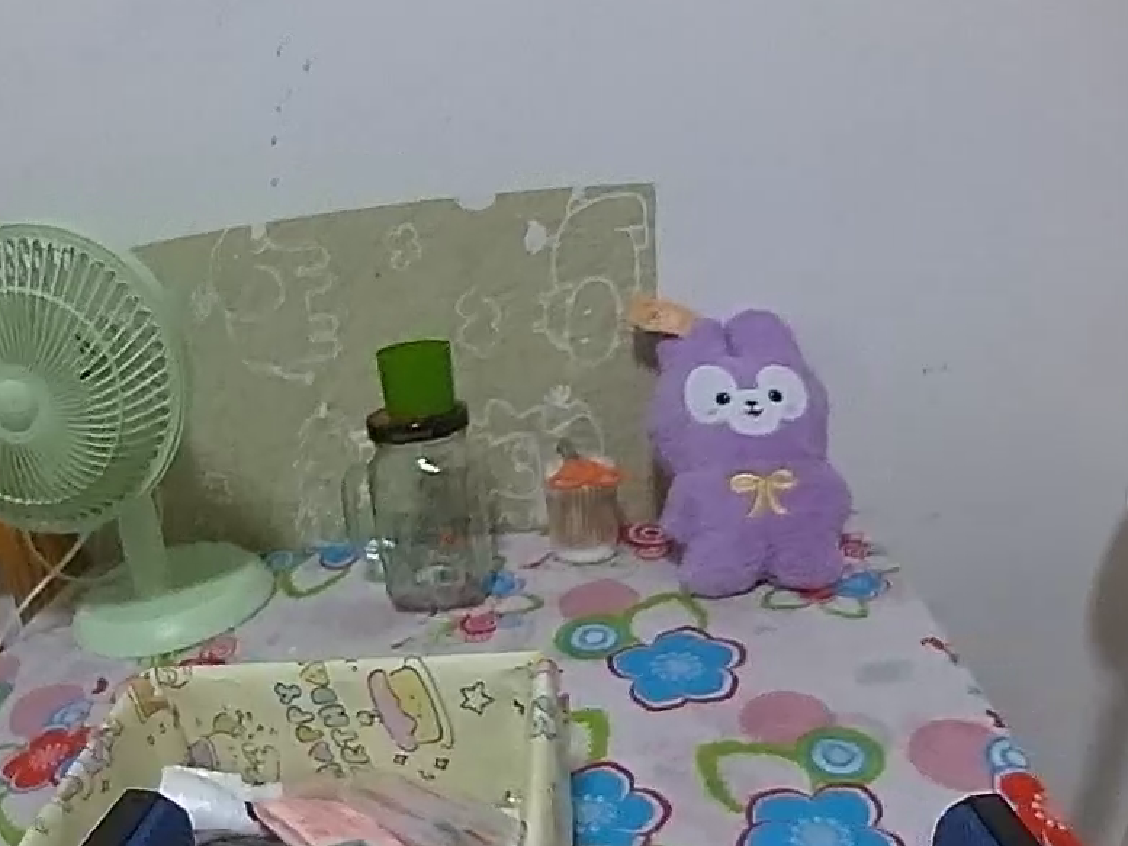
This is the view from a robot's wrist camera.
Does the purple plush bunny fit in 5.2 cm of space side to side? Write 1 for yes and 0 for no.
0
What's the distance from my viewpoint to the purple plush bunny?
About 61.3 cm.
